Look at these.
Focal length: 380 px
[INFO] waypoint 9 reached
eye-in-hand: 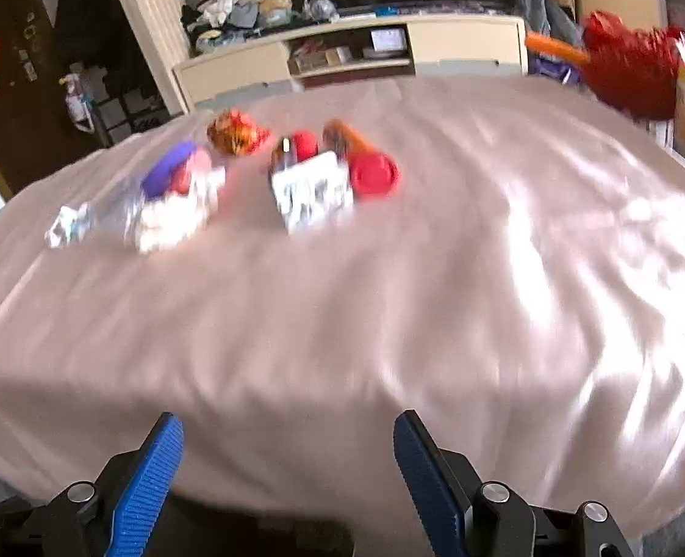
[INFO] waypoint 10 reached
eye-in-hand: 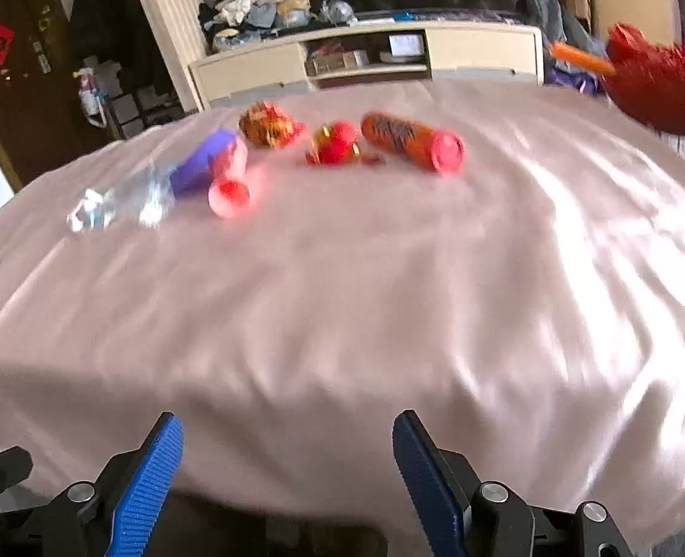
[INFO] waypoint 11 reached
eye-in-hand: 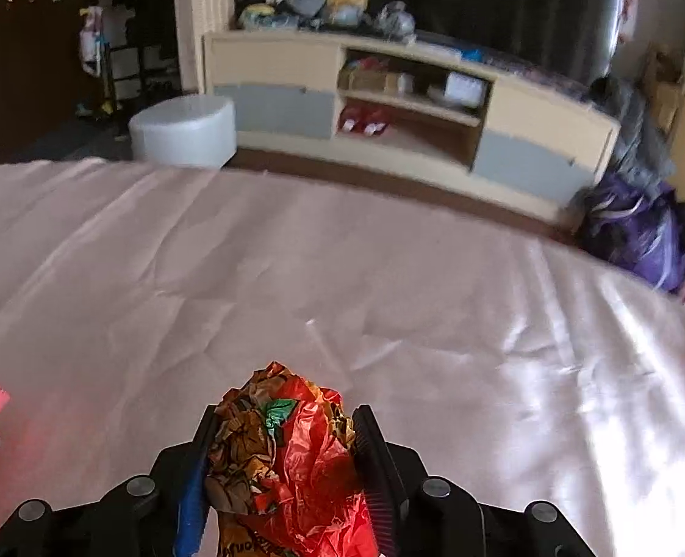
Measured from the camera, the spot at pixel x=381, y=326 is 20.5 cm away.
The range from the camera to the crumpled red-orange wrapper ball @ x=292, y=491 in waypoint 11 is 7.9 cm.
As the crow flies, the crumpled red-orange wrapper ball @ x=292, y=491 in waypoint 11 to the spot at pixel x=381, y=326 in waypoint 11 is 13.2 cm.
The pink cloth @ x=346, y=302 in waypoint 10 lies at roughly 16.1 cm from the camera.
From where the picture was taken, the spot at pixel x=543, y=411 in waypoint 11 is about 17.5 cm away.
